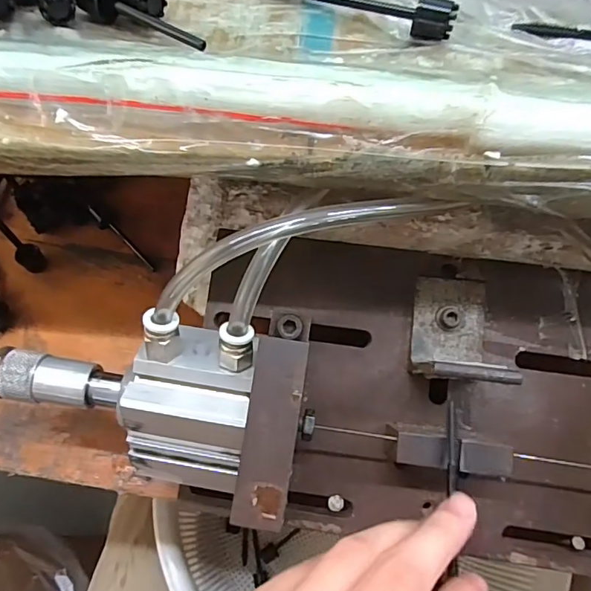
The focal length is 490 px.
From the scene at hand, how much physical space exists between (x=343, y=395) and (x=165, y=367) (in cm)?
9.7

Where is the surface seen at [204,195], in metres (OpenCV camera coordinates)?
(-0.053, -0.058, 0.282)

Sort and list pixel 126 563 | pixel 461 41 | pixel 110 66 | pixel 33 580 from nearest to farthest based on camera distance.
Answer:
pixel 110 66, pixel 461 41, pixel 126 563, pixel 33 580

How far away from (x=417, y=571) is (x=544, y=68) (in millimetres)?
195

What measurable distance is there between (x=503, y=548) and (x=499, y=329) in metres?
0.105

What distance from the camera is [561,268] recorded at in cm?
26.0

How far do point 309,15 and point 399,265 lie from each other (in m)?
0.127

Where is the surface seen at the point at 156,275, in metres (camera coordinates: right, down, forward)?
(-0.093, -0.013, 0.320)

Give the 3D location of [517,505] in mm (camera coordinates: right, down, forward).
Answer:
(107, 102, 245)

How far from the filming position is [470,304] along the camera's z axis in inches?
9.95

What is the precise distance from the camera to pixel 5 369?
0.215 metres

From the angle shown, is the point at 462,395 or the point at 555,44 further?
the point at 462,395

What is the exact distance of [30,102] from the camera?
0.182m

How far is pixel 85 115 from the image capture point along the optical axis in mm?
179

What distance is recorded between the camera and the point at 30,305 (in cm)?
30.8

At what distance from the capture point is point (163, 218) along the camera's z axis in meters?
0.335

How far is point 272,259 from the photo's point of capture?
7.61 inches

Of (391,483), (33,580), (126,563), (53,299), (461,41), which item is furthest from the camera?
(33,580)

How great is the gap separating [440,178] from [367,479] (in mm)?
148

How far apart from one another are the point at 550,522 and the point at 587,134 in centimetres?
17.9

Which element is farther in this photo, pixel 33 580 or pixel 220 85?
pixel 33 580

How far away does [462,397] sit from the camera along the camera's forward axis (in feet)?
0.825

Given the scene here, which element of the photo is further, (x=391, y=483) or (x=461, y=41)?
(x=391, y=483)
